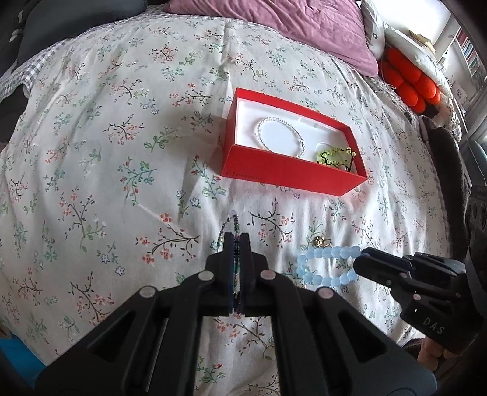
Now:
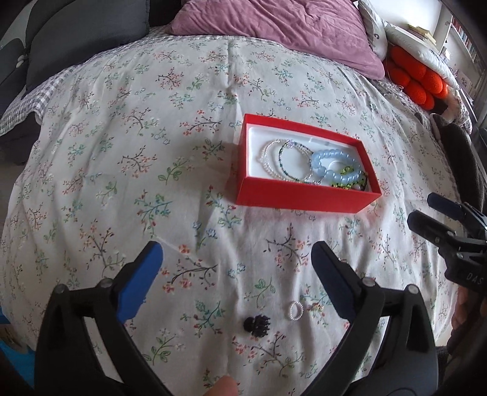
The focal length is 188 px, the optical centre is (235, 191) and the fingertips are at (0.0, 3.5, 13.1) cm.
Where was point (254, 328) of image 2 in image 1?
[236, 304]
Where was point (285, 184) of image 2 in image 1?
[273, 155]
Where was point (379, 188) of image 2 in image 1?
[365, 172]
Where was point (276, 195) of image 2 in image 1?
[262, 167]
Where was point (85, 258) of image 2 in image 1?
[64, 228]
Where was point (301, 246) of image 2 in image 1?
[285, 222]
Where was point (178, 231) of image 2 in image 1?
[161, 199]
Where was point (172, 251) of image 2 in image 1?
[153, 219]
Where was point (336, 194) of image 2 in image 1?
[323, 172]
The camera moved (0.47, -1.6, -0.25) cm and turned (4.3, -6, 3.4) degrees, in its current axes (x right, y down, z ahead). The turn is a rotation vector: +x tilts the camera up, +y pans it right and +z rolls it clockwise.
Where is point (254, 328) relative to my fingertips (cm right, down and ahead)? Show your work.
Same point in image 1: (236, 304)
Lens distortion: too large to triangulate
Estimated depth ≈ 13.9 cm
Right of the camera ≈ 1.8 cm
Down from the camera ≈ 12.6 cm
From the fingertips = (right, down, depth) − fingertips = (1.8, 12.6, 13.9) − (0.0, 3.5, 13.1) = (1.8, 9.1, 0.8) cm
Is that point where the fingertips would close? no
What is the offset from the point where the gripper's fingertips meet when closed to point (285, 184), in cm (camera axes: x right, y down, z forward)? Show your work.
Same point in image 1: (273, 155)
Lens distortion: small
Without the rotation = (273, 155) rotated by (-4.3, 6, -3.4) degrees = (292, 166)
Parallax in y = 166 − 184 = -18 px
Pixels from centre = 166 − 191 = -25 px
Depth = (focal length × move down − pixels from centre × move ahead) / parallax = (188 × (-1.6) − (-25) × (-0.25)) / (-18) = (-300.8 − 6.25) / (-18) = -307.05 / (-18) = 17.1 cm
Right of the camera ≈ 4.7 cm
Down from the camera ≈ -0.7 cm
From the fingertips = (right, down, depth) − fingertips = (4.7, -0.7, 17.1) − (0.0, 3.5, 13.1) = (4.7, -4.2, 4.0) cm
Is that point where the fingertips would close? no
